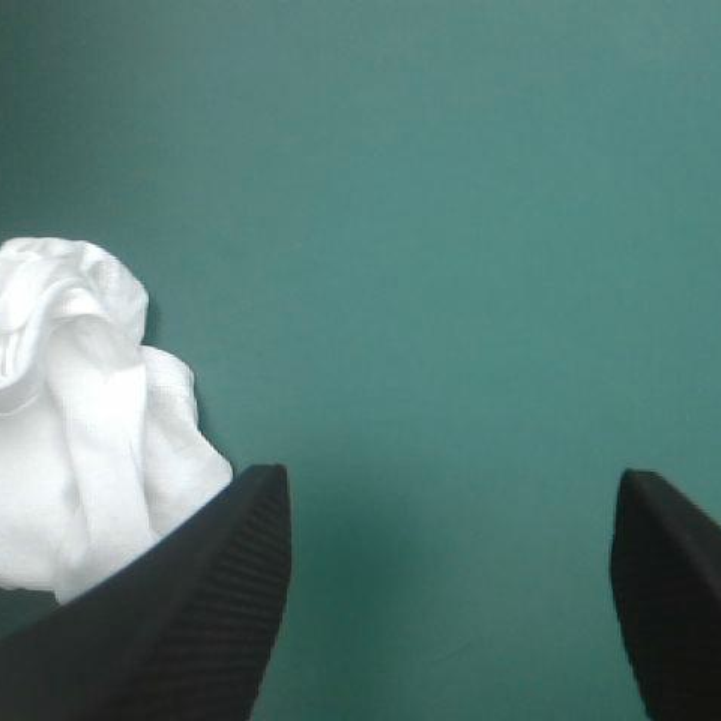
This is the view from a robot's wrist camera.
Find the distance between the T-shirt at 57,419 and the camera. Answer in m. About 0.310 meters.
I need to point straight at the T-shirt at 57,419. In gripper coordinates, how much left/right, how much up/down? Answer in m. 0.162 meters left and 0.073 meters down.
